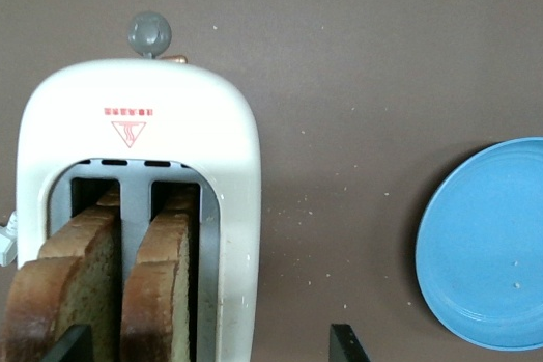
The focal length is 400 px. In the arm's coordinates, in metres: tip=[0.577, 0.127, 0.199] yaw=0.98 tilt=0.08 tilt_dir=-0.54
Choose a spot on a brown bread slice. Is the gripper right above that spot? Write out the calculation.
Brown bread slice: at (66, 287)
Where the gripper would land: (217, 282)
Offset right in the picture ≈ -0.054 m
Offset up in the picture ≈ 0.024 m
Picture right, in the arm's axes = (cos(yaw), sin(yaw)) = (cos(0.98), sin(0.98)) = (0.557, 0.830)
Picture up, in the arm's axes = (-sin(yaw), cos(yaw)) = (-0.830, 0.557)
Move = offset right × picture right + offset up × picture up = -0.054 × (0.557, 0.830) + 0.024 × (-0.830, 0.557) = (-0.050, -0.031) m
Target = tip + move = (0.577, 0.127) + (-0.050, -0.031) = (0.527, 0.096) m
Length of the move = √((-0.050)² + (-0.031)²) = 0.059 m
Lined up (within 0.02 m)? 0.059 ≥ 0.02, so no
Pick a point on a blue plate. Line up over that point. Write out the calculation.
Blue plate: at (490, 244)
Where the gripper would land: (217, 282)
Offset right in the picture ≈ 0.248 m
Offset up in the picture ≈ -0.039 m (measured parallel to the ground, though from here the point appears above the landing spot)
Picture right, in the arm's axes = (cos(yaw), sin(yaw)) = (cos(0.98), sin(0.98)) = (0.557, 0.830)
Picture up, in the arm's axes = (-sin(yaw), cos(yaw)) = (-0.830, 0.557)
Move = offset right × picture right + offset up × picture up = 0.248 × (0.557, 0.830) + (-0.039) × (-0.830, 0.557) = (0.171, 0.184) m
Target = tip + move = (0.577, 0.127) + (0.171, 0.184) = (0.748, 0.311) m
Length of the move = √(0.171² + 0.184²) = 0.251 m
Lined up to begin with (within 0.02 m)? 0.251 ≥ 0.02, so no
